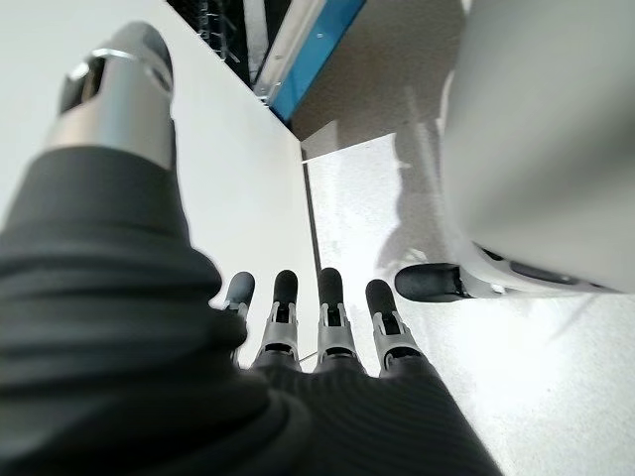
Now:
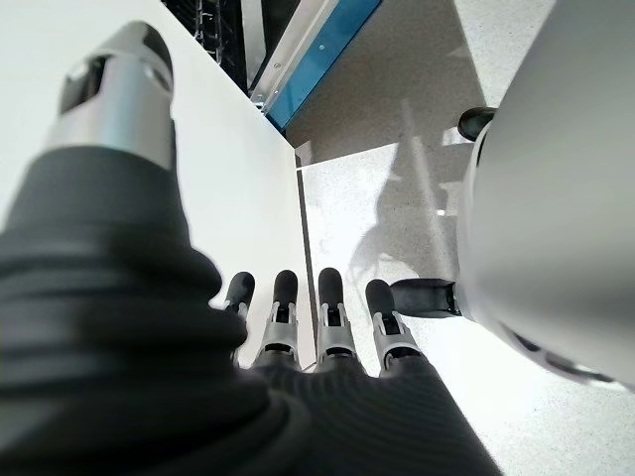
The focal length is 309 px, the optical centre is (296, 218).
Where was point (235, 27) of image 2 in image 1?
[238, 24]
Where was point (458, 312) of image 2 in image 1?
[467, 295]
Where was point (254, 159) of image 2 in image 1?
[259, 150]
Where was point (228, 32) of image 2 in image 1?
[231, 29]
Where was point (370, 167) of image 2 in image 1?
[375, 156]
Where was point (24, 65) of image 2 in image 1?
[38, 61]
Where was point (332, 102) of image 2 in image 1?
[336, 94]
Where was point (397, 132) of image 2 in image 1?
[401, 120]
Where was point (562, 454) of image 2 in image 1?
[577, 434]
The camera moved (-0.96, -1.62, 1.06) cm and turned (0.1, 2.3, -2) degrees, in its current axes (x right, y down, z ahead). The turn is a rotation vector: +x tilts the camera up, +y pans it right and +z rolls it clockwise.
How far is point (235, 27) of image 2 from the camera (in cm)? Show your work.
In image 1: (238, 24)
Lens distortion: small
Without the rotation = (238, 24) rotated by (-0.1, -2.3, 2) degrees = (232, 21)
Parallax in y = 21 - 27 = -6 px, too small to triangulate
Depth by eye ≈ 49.8 cm
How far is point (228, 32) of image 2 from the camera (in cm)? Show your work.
In image 1: (231, 29)
Lens distortion: small
Without the rotation = (231, 29) rotated by (-0.1, -2.3, 2) degrees = (225, 26)
Parallax in y = 26 - 32 = -6 px, too small to triangulate
Depth by eye ≈ 47.6 cm
